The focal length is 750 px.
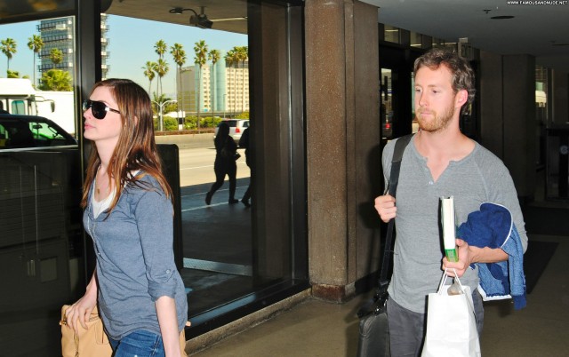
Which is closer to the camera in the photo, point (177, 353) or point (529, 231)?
point (177, 353)

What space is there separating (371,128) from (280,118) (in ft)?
3.11

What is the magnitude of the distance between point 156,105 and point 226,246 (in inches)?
58.9

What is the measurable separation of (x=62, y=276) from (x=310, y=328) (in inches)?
91.9

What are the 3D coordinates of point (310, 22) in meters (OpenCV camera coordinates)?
(0.24, -1.41, 6.84)

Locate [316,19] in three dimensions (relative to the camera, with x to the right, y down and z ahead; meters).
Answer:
(0.29, -1.43, 6.80)

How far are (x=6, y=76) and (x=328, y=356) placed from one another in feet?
9.91

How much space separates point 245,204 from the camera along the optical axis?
6.64m

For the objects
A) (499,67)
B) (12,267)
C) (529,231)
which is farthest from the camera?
(499,67)

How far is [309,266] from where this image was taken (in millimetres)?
7129

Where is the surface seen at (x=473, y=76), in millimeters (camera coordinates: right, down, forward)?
(731, -394, 2920)

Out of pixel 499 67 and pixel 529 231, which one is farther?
pixel 499 67

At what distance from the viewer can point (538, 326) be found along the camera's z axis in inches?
252

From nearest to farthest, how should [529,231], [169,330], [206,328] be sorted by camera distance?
[169,330]
[206,328]
[529,231]

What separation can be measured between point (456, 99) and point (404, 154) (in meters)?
0.32

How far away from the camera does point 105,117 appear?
2650mm

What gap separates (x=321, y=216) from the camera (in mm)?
6965

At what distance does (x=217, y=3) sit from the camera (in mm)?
6043

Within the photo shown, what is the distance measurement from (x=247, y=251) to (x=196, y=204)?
37.0 inches

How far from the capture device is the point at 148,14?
5363 mm

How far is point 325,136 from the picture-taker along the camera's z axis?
685 cm

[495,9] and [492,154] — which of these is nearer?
[492,154]

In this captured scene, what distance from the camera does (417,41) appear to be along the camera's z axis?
984 cm
